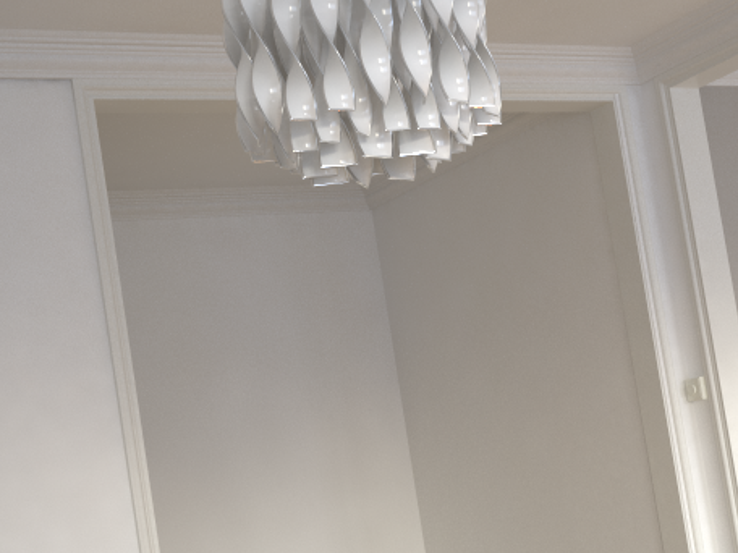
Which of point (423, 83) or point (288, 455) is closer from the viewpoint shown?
point (423, 83)

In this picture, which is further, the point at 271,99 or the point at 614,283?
the point at 614,283

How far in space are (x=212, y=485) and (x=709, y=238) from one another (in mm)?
2540

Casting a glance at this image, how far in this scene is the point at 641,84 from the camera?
5495 mm

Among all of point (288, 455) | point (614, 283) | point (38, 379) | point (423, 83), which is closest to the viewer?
point (423, 83)

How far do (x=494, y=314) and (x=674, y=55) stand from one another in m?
1.49

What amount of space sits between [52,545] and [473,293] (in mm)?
2727

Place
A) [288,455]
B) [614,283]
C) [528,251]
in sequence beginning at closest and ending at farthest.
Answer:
[614,283] < [528,251] < [288,455]

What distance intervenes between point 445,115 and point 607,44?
142 inches

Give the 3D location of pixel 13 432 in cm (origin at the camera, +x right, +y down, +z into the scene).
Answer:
(-101, 45, 415)

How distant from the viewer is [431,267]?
669cm

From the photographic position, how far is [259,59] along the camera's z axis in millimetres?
1851

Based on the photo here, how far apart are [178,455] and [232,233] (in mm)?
1075

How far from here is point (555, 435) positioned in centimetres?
590

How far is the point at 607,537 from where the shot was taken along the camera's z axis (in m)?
5.63

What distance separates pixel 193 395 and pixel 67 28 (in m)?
2.52

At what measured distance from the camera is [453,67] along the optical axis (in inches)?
71.8

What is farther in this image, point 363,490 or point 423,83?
point 363,490

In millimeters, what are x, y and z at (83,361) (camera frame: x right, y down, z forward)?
(-839, 254, 4290)

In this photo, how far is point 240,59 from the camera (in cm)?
191

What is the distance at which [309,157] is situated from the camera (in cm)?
192

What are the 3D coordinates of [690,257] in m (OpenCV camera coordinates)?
(1.19, -0.07, 5.29)

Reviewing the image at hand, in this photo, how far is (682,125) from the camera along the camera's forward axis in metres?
5.36
